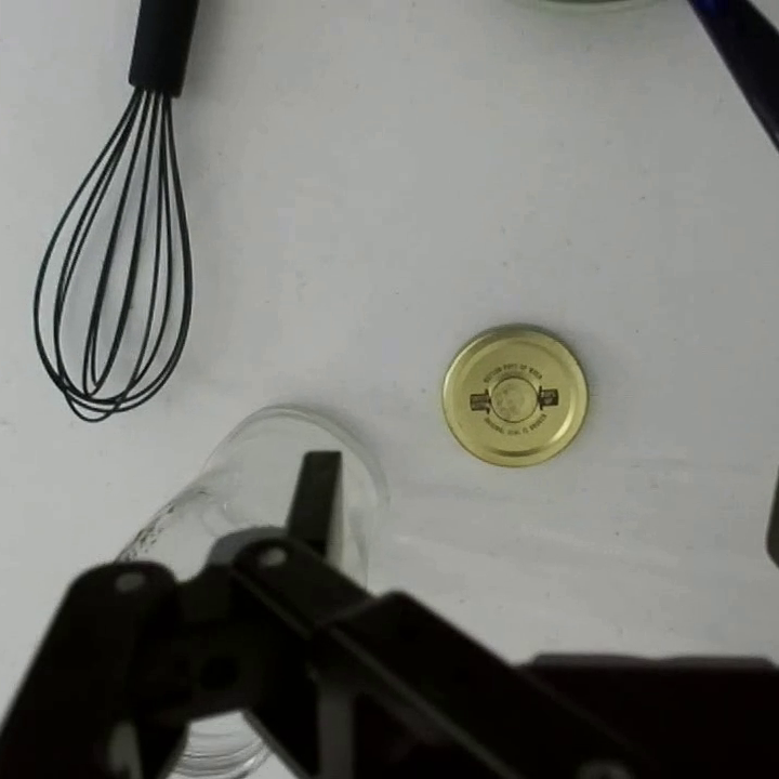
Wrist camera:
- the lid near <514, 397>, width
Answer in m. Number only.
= 0.066
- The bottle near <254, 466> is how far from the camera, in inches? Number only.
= 14.2
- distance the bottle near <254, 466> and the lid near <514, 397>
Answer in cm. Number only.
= 12.3
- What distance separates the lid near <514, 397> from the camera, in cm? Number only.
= 36.6
